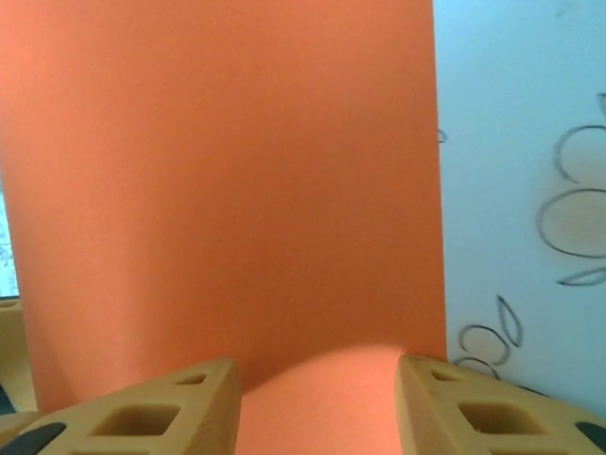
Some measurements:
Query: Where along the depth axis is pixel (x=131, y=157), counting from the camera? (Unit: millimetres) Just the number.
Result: 89
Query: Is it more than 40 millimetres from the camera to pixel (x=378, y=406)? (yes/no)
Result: Yes
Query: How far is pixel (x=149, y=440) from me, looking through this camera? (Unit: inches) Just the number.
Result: 2.4
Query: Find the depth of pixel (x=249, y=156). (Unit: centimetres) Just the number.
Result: 8.6
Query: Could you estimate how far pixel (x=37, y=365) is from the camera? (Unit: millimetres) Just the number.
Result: 112
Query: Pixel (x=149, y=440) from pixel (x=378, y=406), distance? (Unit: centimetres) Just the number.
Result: 5.2
